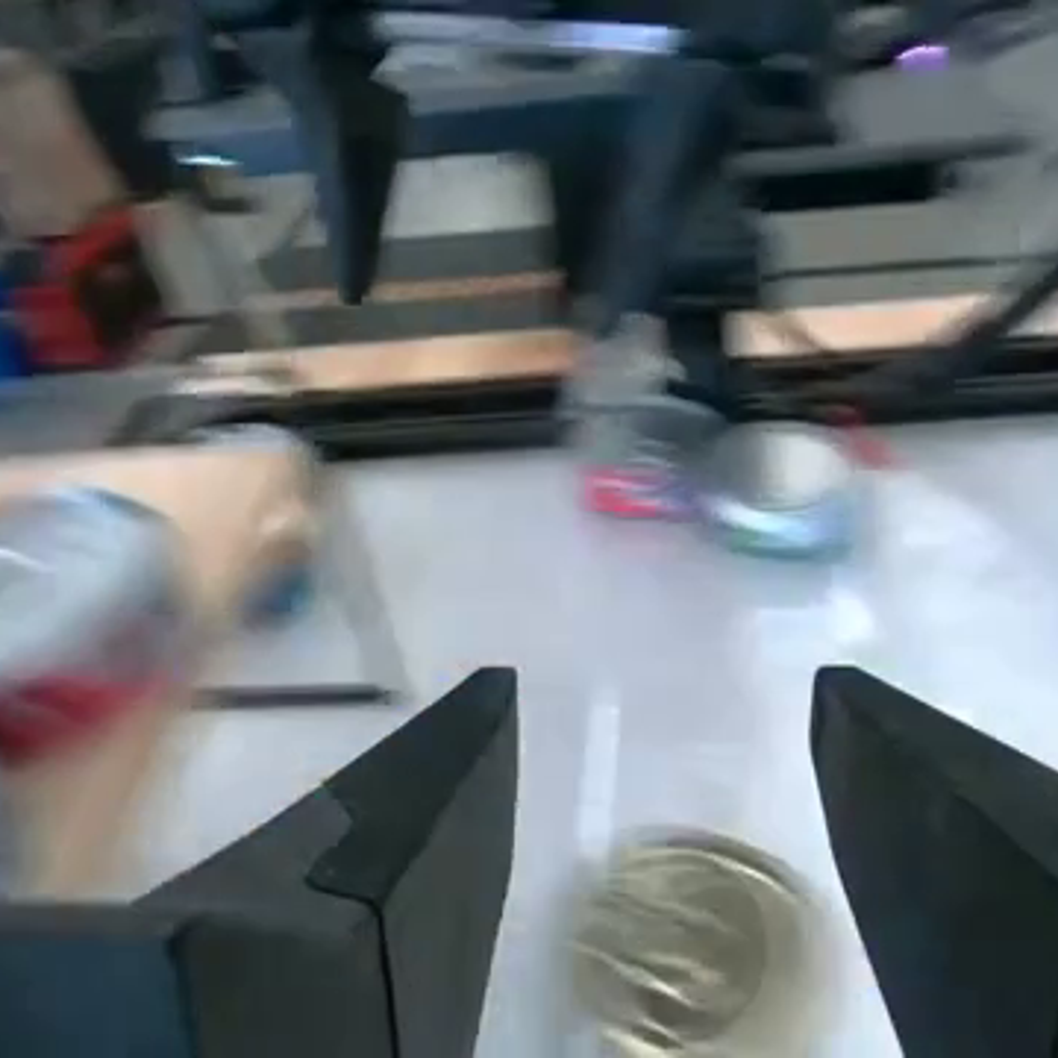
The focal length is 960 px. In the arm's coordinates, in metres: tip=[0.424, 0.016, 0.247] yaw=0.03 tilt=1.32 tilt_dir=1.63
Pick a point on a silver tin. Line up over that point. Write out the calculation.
Silver tin: pixel (780, 474)
Spot straight below the gripper: below the image
Offset right in the image ≈ 0.077 m
Offset up in the image ≈ 0.378 m
Image right, in the arm's axes = (cos(yaw), sin(yaw)) = (cos(0.03), sin(0.03)) = (1.000, 0.030)
Image up, in the arm's axes = (-sin(yaw), cos(yaw)) = (-0.030, 1.000)
Move = offset right × image right + offset up × image up = 0.077 × (1.000, 0.030) + 0.378 × (-0.030, 1.000) = (0.066, 0.380) m
Goal = tip + move = (0.424, 0.016) + (0.066, 0.380) = (0.490, 0.396) m
Distance to move = √(0.066² + 0.380²) = 0.386 m
Lined up before moving (within 0.02 m)? 0.386 ≥ 0.02, so no
